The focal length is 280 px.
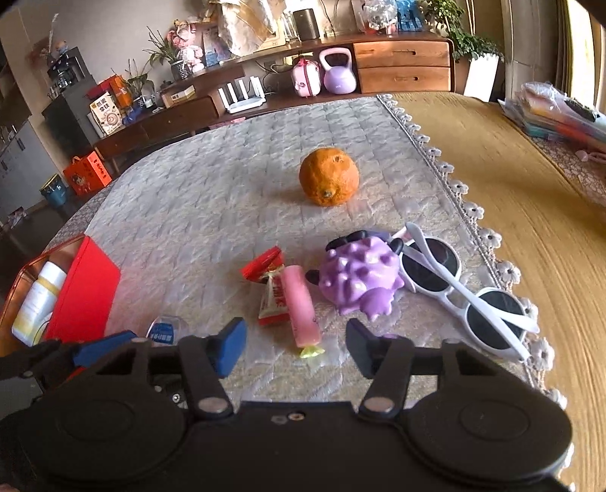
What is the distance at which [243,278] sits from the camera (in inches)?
8.97

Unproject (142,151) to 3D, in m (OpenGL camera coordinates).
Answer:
(-1.250, 0.861, -1.909)

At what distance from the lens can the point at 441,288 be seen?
0.170m

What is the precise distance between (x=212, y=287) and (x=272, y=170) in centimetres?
16.7

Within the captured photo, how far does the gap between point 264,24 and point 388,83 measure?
0.783m

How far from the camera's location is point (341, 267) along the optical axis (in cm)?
15.8

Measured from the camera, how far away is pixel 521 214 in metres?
0.199

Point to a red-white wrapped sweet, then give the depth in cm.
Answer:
(271, 291), 19.0 cm

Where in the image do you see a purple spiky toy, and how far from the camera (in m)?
(358, 280), 0.154 m

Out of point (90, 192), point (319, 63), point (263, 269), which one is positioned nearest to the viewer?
point (263, 269)

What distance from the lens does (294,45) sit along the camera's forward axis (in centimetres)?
125.5

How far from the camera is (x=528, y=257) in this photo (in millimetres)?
171

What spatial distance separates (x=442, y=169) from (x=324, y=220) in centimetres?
14.3

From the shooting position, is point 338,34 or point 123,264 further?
point 338,34

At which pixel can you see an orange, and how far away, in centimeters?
(328, 177), 22.6 centimeters

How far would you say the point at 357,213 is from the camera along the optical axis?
0.246 m

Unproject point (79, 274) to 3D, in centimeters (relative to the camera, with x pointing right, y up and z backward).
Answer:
(-20.8, -1.6, -21.0)

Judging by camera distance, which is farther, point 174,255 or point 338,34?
point 338,34

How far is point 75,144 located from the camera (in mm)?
1667

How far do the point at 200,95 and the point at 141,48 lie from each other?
0.764 metres

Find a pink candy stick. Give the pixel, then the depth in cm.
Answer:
(301, 309), 17.2 cm

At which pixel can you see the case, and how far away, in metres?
[165,329], 0.192 metres

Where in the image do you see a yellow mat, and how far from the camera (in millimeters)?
(530, 227), 187 millimeters
